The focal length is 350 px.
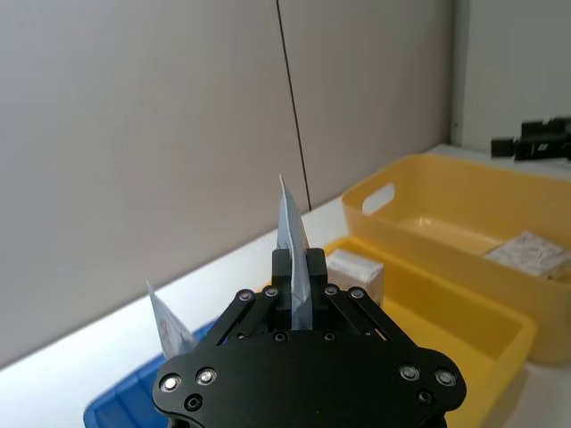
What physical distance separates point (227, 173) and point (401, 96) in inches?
15.97

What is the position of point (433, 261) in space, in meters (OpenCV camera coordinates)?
(0.162, 0.051, 0.381)

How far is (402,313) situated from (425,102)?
21.18 inches

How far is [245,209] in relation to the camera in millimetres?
636

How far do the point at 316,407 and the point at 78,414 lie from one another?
40.6cm

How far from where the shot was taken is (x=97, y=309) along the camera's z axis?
51.7 centimetres

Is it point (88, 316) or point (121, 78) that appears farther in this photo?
point (88, 316)

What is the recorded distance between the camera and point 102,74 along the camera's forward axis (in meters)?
0.41

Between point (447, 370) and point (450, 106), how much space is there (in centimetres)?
87.5

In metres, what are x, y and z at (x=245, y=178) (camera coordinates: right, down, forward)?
(-0.067, -0.063, 0.611)

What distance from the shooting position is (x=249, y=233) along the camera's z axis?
0.66 meters

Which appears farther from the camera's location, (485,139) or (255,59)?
(485,139)

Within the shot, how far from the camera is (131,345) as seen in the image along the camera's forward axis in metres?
0.46

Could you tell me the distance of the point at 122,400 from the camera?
12.73 inches

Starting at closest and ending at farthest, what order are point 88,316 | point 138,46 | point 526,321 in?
point 526,321
point 138,46
point 88,316

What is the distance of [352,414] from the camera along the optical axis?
0.309ft

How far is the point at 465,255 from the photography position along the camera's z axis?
0.34 metres

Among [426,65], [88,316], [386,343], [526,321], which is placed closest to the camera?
[386,343]

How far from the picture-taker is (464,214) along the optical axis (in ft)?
1.77

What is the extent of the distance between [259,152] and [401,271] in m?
0.32

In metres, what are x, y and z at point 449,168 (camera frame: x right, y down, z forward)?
(0.248, -0.071, 0.527)

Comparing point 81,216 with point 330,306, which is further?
point 81,216

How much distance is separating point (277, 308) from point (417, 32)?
27.79 inches
